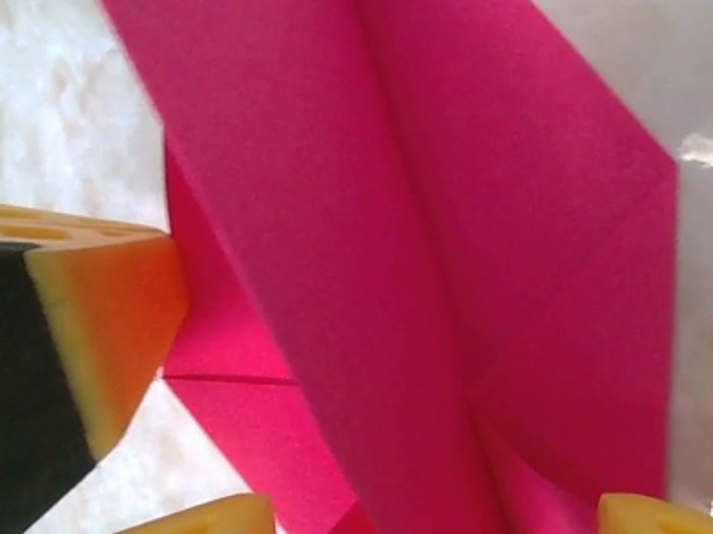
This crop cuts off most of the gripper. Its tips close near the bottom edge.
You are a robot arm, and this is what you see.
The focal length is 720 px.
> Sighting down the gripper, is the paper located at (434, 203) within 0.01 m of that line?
nope
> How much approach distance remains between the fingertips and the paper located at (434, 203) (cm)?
5.2 cm
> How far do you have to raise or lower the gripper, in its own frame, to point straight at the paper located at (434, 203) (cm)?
2.5 cm up
